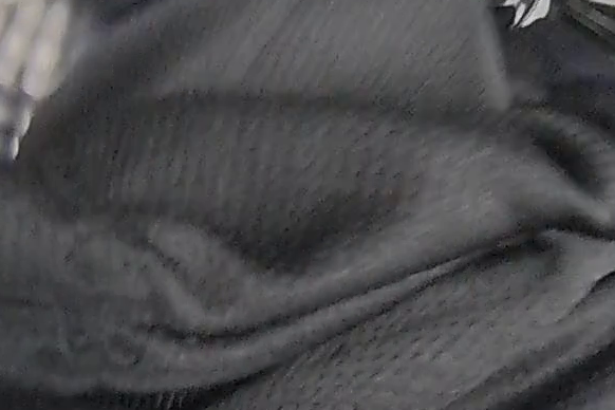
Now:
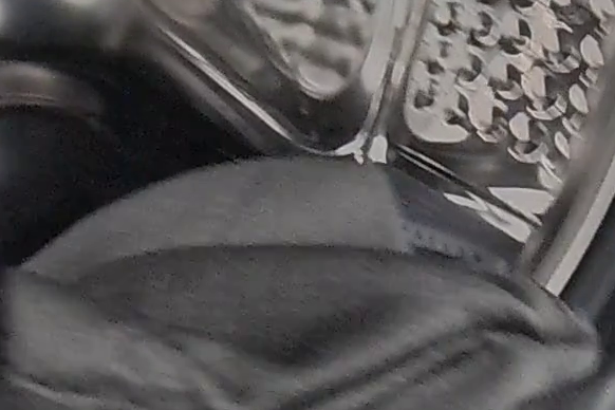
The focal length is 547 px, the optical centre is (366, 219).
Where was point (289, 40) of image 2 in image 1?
out of view
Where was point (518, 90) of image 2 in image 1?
out of view
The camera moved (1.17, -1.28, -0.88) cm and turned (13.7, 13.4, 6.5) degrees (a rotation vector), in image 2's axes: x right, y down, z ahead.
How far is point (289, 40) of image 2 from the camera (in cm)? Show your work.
Match in image 1: out of view, so can't triangulate
Depth by eye ≈ 33.1 cm
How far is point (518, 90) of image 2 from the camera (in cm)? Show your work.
Match in image 1: out of view, so can't triangulate
Depth by eye ≈ 32.0 cm
